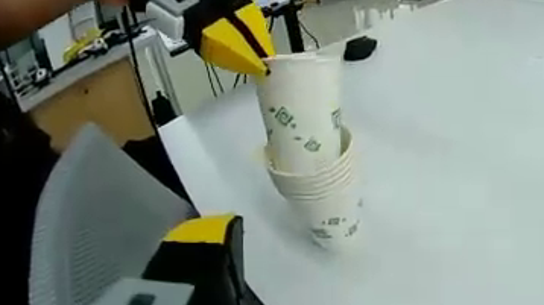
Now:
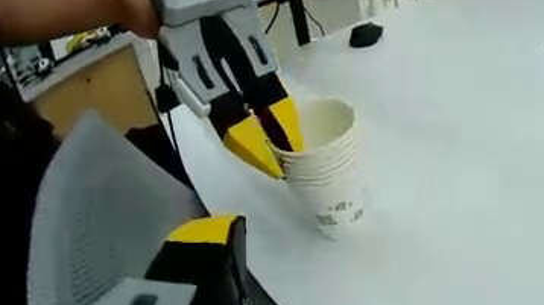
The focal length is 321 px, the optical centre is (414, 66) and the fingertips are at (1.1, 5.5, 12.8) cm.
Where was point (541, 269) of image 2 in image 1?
[538, 277]
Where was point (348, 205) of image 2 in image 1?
[342, 221]
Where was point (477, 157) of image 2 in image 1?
[472, 168]
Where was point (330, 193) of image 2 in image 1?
[325, 207]
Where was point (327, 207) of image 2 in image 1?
[321, 221]
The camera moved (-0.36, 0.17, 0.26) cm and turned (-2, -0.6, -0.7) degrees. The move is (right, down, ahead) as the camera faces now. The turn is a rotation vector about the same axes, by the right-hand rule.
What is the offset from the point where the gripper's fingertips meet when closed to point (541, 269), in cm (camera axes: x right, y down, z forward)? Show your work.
In image 1: (538, 277)
Lens distortion: too large to triangulate
Estimated depth ≈ 20.5 cm
Right of the camera ≈ 10.2 cm
Down from the camera ≈ 16.3 cm
Offset = (right, down, depth) - fingertips = (10.2, 16.3, 20.5) - (1.1, 5.5, 12.8) = (9.1, 10.8, 7.7) cm
Between the fingers? no
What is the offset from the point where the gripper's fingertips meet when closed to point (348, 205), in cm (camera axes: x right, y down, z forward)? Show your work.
In image 1: (342, 221)
Lens distortion: too large to triangulate
Estimated depth ≈ 23.4 cm
Right of the camera ≈ -5.2 cm
Down from the camera ≈ 11.1 cm
Offset = (right, down, depth) - fingertips = (-5.2, 11.1, 23.4) - (1.1, 5.5, 12.8) = (-6.3, 5.6, 10.6) cm
Between the fingers? no
